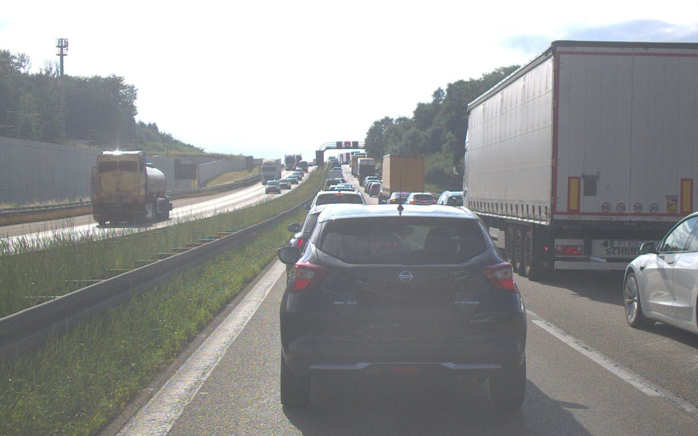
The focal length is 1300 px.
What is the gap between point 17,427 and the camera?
7254mm

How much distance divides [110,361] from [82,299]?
3.51ft

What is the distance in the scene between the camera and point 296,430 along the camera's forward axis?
855 cm

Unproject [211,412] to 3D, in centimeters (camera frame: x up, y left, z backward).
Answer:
(-137, 98, -920)

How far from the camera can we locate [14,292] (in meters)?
9.08

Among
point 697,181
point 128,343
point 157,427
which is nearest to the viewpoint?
point 157,427

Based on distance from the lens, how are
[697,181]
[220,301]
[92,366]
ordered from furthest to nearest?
[697,181] > [220,301] > [92,366]

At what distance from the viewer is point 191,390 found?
33.3 feet

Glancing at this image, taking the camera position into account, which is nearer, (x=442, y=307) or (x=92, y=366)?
(x=442, y=307)

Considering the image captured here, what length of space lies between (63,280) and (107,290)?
1.24 m

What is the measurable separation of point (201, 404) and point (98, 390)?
79 centimetres

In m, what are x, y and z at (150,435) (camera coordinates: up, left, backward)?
(-1.38, 1.27, -8.31)

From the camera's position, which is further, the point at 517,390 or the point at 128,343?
the point at 128,343

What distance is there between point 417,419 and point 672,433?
1.69 meters

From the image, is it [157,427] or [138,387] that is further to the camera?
[138,387]

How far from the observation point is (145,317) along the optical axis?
37.7ft

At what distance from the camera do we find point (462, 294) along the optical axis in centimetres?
868

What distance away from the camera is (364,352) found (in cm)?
860

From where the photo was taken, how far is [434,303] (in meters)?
8.72

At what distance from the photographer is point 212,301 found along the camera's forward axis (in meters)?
16.6

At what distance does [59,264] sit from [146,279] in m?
1.74

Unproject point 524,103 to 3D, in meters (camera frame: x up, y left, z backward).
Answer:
(2.25, -3.49, -25.70)

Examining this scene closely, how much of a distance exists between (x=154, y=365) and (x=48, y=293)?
1.97 m
